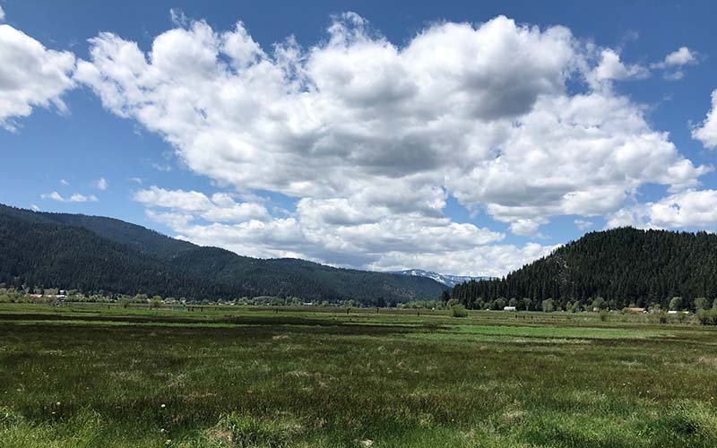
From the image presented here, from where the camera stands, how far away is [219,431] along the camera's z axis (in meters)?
11.3

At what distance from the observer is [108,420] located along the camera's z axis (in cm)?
1316

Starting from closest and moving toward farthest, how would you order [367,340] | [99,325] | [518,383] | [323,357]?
[518,383], [323,357], [367,340], [99,325]

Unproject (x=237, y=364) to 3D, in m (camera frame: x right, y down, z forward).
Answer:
(-7.51, 8.67, 27.59)

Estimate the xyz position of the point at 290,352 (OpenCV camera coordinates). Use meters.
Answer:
(-5.31, 10.10, 35.06)

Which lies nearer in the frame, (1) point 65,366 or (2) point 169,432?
(2) point 169,432

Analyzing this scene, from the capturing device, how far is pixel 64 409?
47.6 ft

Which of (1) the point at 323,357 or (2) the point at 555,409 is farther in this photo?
(1) the point at 323,357

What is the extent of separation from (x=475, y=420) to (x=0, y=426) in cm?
1316

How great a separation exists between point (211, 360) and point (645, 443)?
80.6 feet

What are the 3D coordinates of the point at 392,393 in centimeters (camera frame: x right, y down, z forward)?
(143, 724, 1903)

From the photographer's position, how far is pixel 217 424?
12.1 metres

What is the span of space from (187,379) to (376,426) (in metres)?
12.4

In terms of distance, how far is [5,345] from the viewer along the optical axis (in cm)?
3541

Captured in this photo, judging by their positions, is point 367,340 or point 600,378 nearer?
point 600,378

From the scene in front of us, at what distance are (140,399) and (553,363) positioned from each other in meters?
26.6

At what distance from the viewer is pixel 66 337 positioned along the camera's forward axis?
44969 millimetres

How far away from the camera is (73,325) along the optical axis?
63812mm

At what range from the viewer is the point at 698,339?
6725 centimetres

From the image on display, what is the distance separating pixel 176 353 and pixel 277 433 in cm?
2459

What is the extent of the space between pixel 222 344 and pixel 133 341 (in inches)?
337

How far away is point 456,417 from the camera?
14.8 m

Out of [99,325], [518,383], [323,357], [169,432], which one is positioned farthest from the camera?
[99,325]
